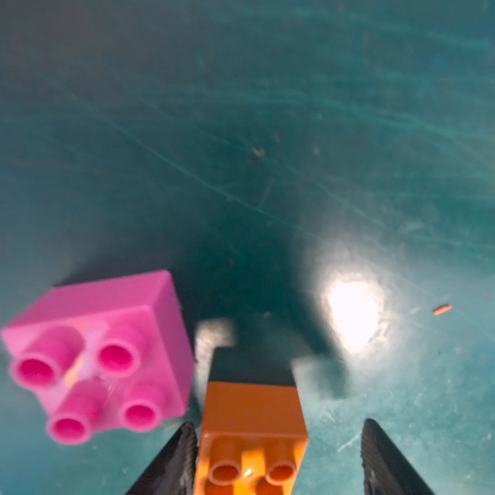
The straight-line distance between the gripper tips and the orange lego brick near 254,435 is 2.0 cm.
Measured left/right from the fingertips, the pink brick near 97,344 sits 4.0 cm left.
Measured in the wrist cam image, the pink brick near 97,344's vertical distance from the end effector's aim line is 4.5 cm up.
